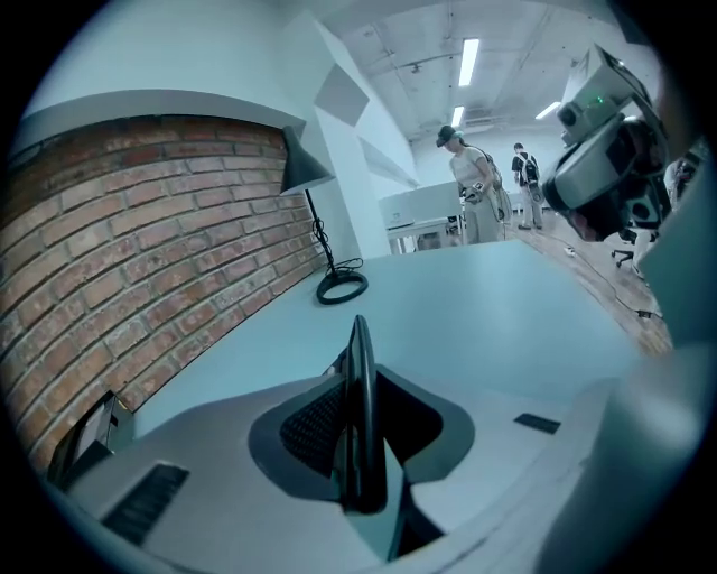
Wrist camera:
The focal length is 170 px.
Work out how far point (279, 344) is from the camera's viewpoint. Approx. 29.5 centimeters.
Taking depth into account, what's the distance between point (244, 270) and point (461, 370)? Approx. 56.7 centimeters.
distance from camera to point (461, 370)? Approx. 15.7 centimeters.
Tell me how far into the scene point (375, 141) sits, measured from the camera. Approx. 121.4 centimeters.
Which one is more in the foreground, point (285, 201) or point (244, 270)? Point (244, 270).
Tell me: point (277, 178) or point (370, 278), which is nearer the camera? Point (370, 278).
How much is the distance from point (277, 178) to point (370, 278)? Approx. 54.8 centimeters.
